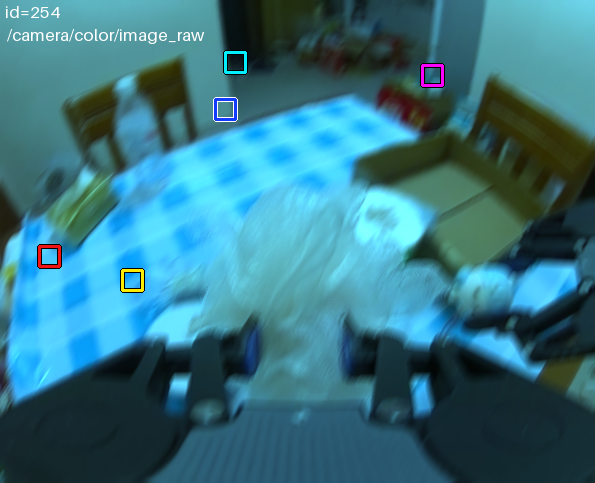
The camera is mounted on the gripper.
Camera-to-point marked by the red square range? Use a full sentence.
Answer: Relative to the camera, the point marked by the red square sits at a depth of 0.46m.
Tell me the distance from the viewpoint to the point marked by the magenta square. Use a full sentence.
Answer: The distance between the lens and the point marked by the magenta square is 2.06m.
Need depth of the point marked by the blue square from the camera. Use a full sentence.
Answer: In this image, the depth of the point marked by the blue square is roughly 2.16m.
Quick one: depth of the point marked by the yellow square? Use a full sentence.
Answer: In this image, the depth of the point marked by the yellow square is roughly 0.42m.
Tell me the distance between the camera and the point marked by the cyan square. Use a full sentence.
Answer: The camera is separated from the point marked by the cyan square by 3.34m.
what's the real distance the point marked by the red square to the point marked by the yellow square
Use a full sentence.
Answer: In the real scene, the point marked by the red square and the point marked by the yellow square are separated by 0.22m, point to point.
